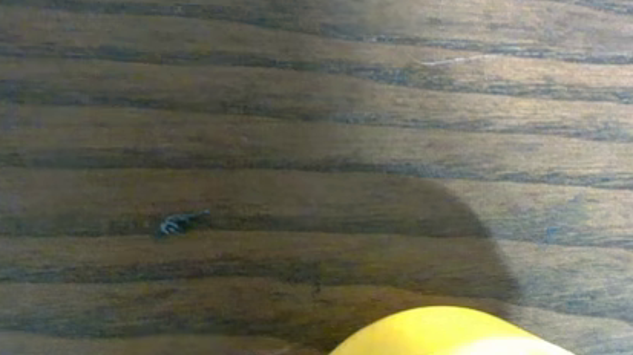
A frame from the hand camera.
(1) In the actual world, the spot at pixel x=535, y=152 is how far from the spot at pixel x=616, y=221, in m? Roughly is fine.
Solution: My estimate is 0.03 meters.
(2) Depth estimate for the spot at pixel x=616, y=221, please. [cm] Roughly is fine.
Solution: The spot at pixel x=616, y=221 sits about 12 centimeters away.
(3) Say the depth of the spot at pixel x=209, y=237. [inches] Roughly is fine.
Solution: Somewhere near 4 inches.
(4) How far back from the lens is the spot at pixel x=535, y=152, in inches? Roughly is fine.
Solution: Somewhere near 5 inches.
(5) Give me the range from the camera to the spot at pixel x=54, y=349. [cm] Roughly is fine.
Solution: 9 centimeters.
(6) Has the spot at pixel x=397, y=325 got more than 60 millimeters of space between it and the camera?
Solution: yes
